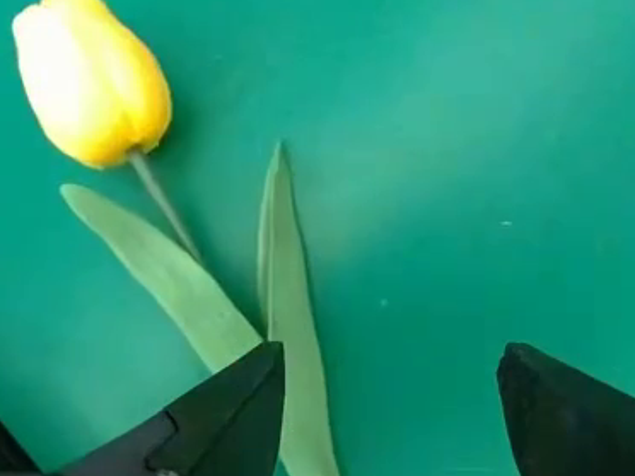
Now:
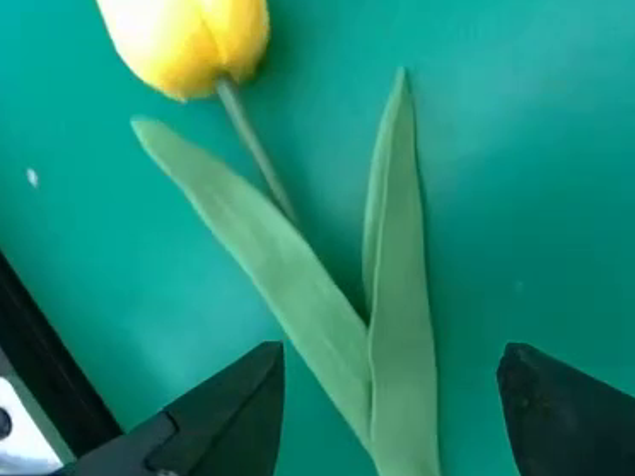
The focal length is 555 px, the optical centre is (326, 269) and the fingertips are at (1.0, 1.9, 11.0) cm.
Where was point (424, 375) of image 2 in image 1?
[315, 383]
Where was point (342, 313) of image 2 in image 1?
[247, 336]
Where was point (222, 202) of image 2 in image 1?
[142, 250]
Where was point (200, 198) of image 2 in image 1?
[122, 249]
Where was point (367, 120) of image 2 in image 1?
[254, 181]
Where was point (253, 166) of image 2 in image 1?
[164, 220]
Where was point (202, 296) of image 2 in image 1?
[115, 334]
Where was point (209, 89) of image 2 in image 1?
[123, 159]
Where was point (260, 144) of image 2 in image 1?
[168, 202]
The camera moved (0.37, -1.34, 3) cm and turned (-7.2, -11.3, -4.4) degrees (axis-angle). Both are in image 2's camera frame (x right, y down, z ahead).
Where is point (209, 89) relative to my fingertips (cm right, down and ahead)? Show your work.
Same point in image 1: (123, 159)
Lens distortion: small
Corrected for the turn = (123, 159) rotated by (7.2, 11.3, 4.4) degrees = (247, 80)
Shift in x = 247 - 209 = 38 px
Pixels from centre = 247 - 326 = -79 px
Depth = (focal length · move right - pixels from centre · move ahead) / shift = (555 · 0.37 - (-79) · 3) / 38 = (205.35 - (-237)) / 38 = 442.35 / 38 = 11.6 cm
Right of the camera = (x - centre x) · depth / focal length = (209 - 326) · 11.6 / 555 = -2.4 cm
Down from the camera = (y - centre y) · depth / focal length = (89 - 269) · 11.6 / 555 = -3.8 cm
Offset = (right, down, depth) - fingertips = (-2.4, -3.8, 11.6) - (1.0, 1.9, 11.0) = (-3.4, -5.7, 0.6) cm
If I closed now, would that point be between the fingertips? no
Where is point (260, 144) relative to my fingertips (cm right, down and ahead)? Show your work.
Same point in image 1: (168, 202)
Lens distortion: small
Corrected for the turn = (168, 202) rotated by (7.2, 11.3, 4.4) degrees = (287, 125)
Shift in x = 287 - 260 = 27 px
Pixels from centre = 287 - 326 = -39 px
Depth = (focal length · move right - pixels from centre · move ahead) / shift = (555 · 0.37 - (-39) · 3) / 27 = (205.35 - (-117)) / 27 = 322.35 / 27 = 11.9 cm
Right of the camera = (x - centre x) · depth / focal length = (260 - 326) · 11.9 / 555 = -1.4 cm
Down from the camera = (y - centre y) · depth / focal length = (144 - 269) · 11.9 / 555 = -2.7 cm
Offset = (right, down, depth) - fingertips = (-1.4, -2.7, 11.9) - (1.0, 1.9, 11.0) = (-2.4, -4.6, 0.9) cm
If I closed now, would that point be between the fingertips? no
